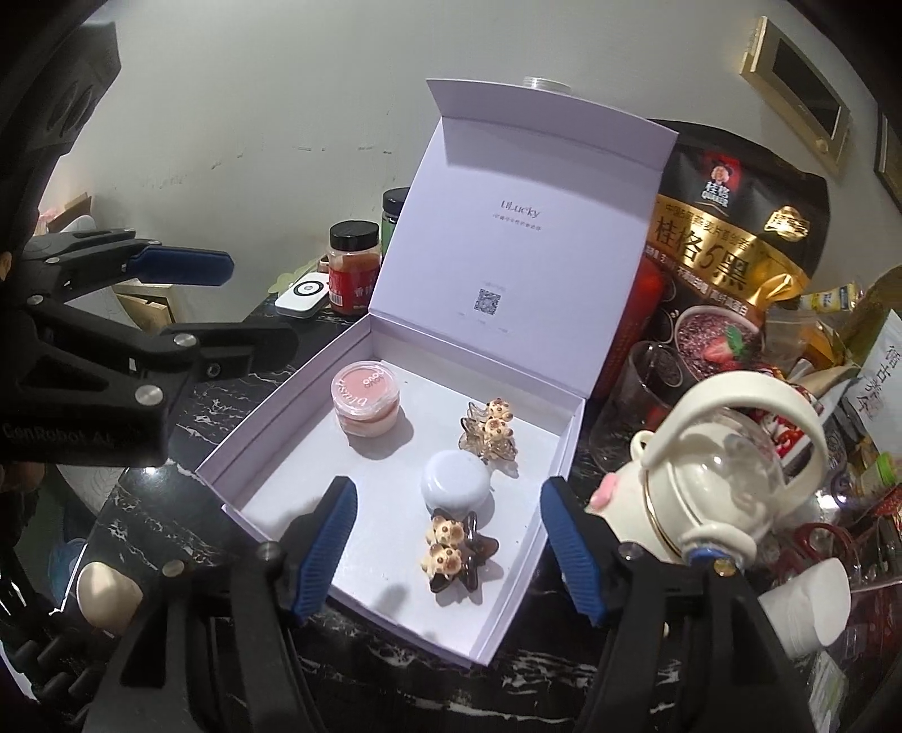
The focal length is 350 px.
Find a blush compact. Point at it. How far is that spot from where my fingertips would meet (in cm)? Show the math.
Where the fingertips would meet: pixel (450, 485), depth ~ 12.9 cm
Blush compact: pixel (365, 388), depth ~ 27.2 cm
Forward = object depth - fingertip depth = 27.2 - 12.9 = 14.3 cm
Right of the fingertips ~ -6.7 cm
Down from the fingertips ~ -3.8 cm
Straight-line distance = sqrt(forward**2 + right**2 + down**2) = sqrt(14.3**2 + (-6.7)**2 + (-3.8)**2) = 16.2 cm
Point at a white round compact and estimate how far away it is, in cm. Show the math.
Position in the image: (455, 477)
Opposite edges: (423, 474), (489, 492)
Size in pixels = sqrt((489 - 423)**2 + (492 - 474)**2) = 68 px
Actual size ~ 4.9 cm
Depth = focal length * actual size / size in pixels = 350 * 4.9 / 68 = 25.2 cm
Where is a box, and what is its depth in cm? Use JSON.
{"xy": [512, 260], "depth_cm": 27.9}
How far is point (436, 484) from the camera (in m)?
0.236
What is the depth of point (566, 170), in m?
0.248
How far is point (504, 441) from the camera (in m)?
0.272
